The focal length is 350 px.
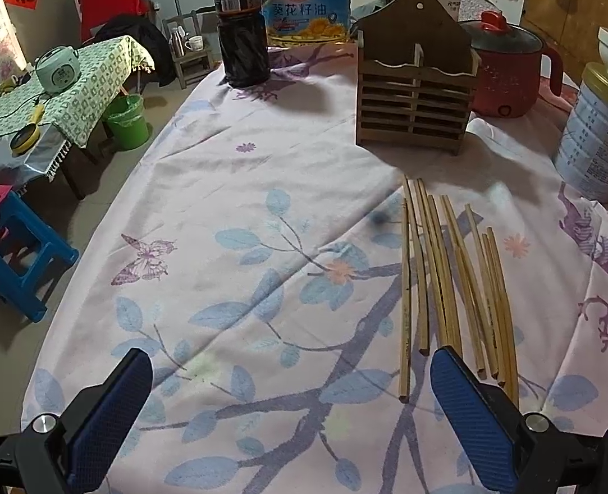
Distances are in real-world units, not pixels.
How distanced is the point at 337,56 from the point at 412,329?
512 millimetres

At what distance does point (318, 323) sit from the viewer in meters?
0.289

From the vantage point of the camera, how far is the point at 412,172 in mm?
403

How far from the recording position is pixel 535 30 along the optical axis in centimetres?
83.6

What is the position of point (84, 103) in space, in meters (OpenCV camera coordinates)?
(-1.032, -0.691, 1.293)

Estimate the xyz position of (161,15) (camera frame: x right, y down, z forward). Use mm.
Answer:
(-1154, -1923, 2204)

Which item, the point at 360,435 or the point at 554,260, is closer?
the point at 360,435

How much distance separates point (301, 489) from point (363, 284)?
0.602 feet

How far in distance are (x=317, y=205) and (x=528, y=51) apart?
391 millimetres

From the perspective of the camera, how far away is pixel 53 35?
71.80 inches

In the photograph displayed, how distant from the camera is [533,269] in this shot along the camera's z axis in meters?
0.311

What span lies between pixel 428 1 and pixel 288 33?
0.998 feet

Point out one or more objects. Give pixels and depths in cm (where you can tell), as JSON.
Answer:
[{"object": "slatted wooden utensil holder", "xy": [414, 96], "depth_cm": 36.9}, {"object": "milk-powder tin", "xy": [599, 135]}, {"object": "red electric pot", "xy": [509, 62], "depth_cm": 38.0}, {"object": "pink floral tablecloth", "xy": [234, 220], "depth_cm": 36.2}, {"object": "dark sauce bottle", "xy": [237, 18], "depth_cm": 45.7}]

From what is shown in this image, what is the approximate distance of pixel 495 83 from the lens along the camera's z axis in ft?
1.374

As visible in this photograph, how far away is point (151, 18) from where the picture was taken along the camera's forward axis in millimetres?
2120

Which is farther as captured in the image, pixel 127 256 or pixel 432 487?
pixel 127 256

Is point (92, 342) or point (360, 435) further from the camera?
point (92, 342)

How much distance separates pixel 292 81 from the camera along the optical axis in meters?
0.547
